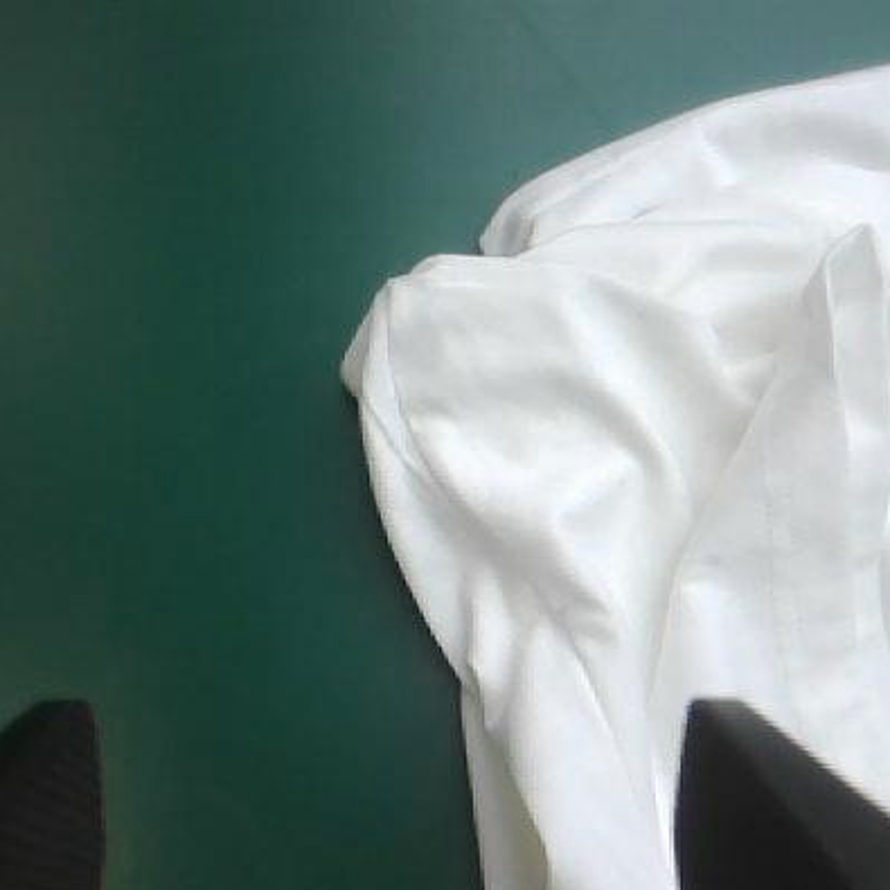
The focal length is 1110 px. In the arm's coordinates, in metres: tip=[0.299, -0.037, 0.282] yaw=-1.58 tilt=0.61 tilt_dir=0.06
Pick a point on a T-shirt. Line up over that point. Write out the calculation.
T-shirt: pixel (751, 417)
Spot straight below the gripper: (428, 767)
Gap right in the picture: about 0.101 m
Gap up in the picture: about 0.100 m
Picture right, in the arm's axes = (cos(yaw), sin(yaw)) = (cos(-1.58), sin(-1.58)) = (-0.009, -1.000)
Picture up, in the arm's axes = (-sin(yaw), cos(yaw)) = (1.000, -0.009)
Move = gap right * picture right + gap up * picture up = 0.101 * (-0.009, -1.000) + 0.100 * (1.000, -0.009) = (0.099, -0.102) m
Target = tip + move = (0.299, -0.037) + (0.099, -0.102) = (0.398, -0.139) m
Length of the move = sqrt(0.099^2 + (-0.102)^2) = 0.142 m
Lined up to begin with (within 0.02 m)? 0.142 >= 0.02, so no
